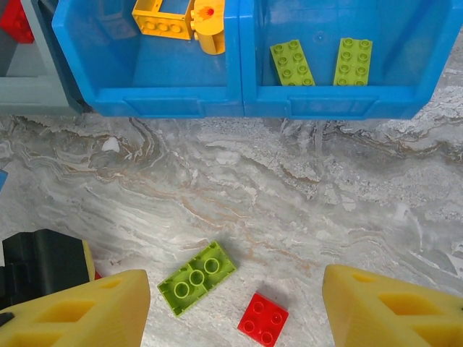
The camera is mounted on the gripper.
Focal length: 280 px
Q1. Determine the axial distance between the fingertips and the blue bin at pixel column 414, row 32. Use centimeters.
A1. roughly 18.4 centimeters

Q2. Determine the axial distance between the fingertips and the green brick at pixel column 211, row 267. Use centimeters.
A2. roughly 11.7 centimeters

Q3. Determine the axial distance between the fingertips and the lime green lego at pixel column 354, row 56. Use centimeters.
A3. roughly 23.6 centimeters

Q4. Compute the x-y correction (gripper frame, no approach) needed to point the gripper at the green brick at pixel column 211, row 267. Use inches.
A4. 0.7 inches left / 4.1 inches down

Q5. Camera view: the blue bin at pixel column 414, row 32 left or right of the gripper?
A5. right

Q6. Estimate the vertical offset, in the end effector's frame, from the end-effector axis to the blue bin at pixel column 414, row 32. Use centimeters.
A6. 7.9 centimeters up

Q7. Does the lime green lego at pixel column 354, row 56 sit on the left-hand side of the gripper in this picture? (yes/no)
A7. no

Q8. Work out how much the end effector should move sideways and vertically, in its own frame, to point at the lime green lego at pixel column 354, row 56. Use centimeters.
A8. 12.3 centimeters right / 5.9 centimeters up

